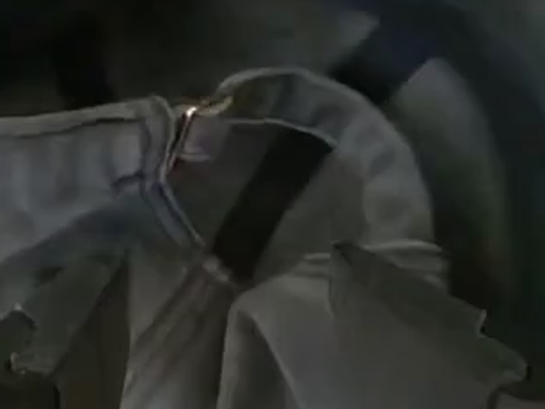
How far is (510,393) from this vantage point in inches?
2.51

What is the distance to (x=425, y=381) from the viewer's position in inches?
3.10

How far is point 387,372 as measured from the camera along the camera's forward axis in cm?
8.8

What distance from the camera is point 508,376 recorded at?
0.219 feet

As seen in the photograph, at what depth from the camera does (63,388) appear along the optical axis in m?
0.06

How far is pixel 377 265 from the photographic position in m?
0.10

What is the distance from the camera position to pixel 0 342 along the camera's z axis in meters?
0.06

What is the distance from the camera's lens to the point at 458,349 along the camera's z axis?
72 millimetres

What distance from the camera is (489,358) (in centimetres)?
7.1
